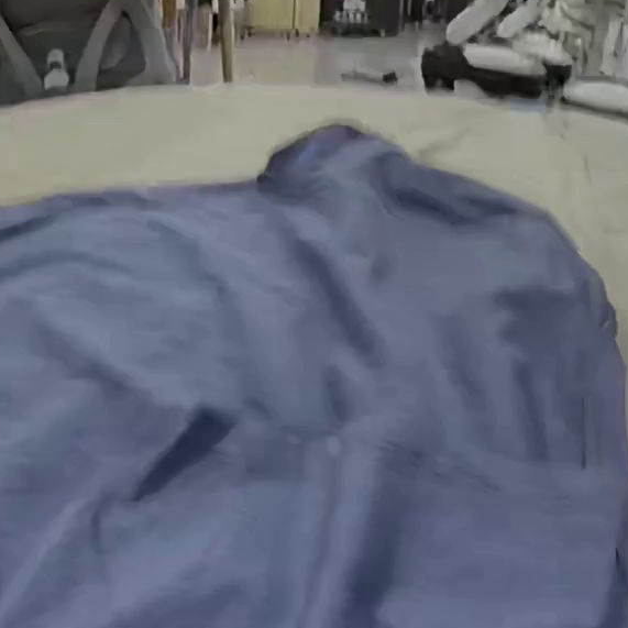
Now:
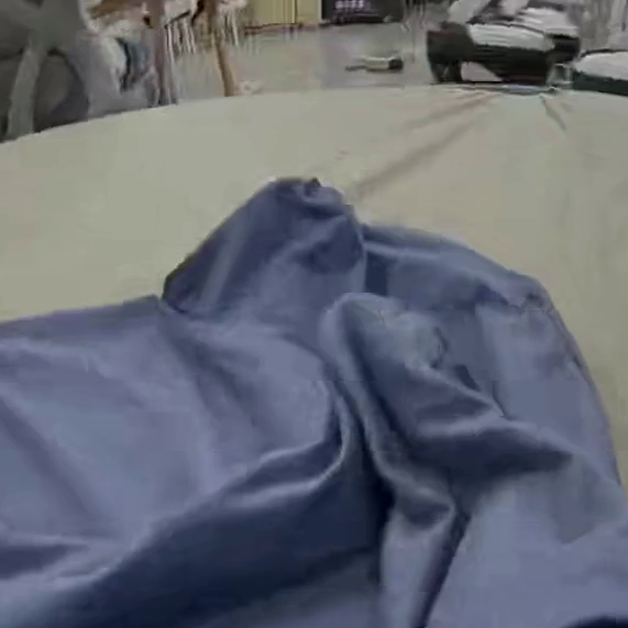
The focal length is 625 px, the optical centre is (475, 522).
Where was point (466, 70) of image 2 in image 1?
[460, 88]
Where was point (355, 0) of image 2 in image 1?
[353, 12]
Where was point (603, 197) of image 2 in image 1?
[599, 195]
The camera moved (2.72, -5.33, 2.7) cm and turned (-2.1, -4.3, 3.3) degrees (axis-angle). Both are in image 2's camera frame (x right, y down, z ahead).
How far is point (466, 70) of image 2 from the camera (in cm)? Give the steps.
Same point in image 1: (460, 88)
Lens distortion: too large to triangulate
Depth by eye ≈ 286.6 cm
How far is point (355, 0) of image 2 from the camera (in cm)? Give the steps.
Same point in image 1: (353, 12)
Lens distortion: too large to triangulate
Depth by eye ≈ 484.5 cm
